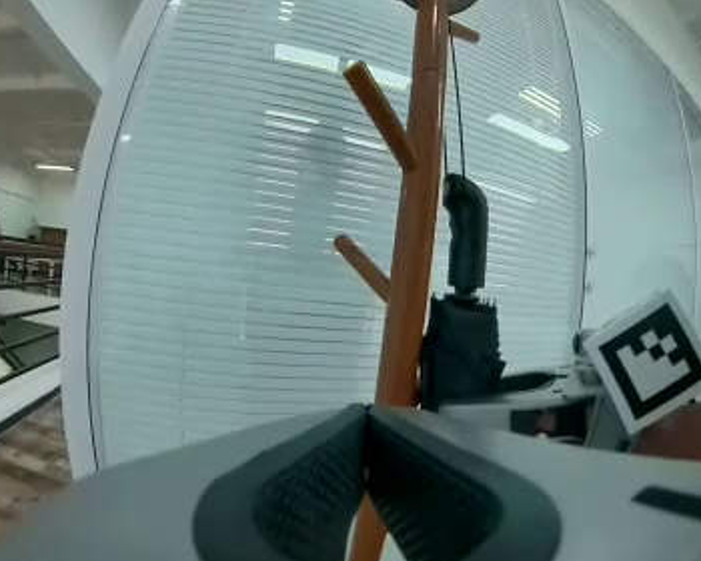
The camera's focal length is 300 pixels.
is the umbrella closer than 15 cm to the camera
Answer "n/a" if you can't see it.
No.
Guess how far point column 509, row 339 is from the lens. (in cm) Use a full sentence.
Point column 509, row 339 is at a depth of 61.4 cm.
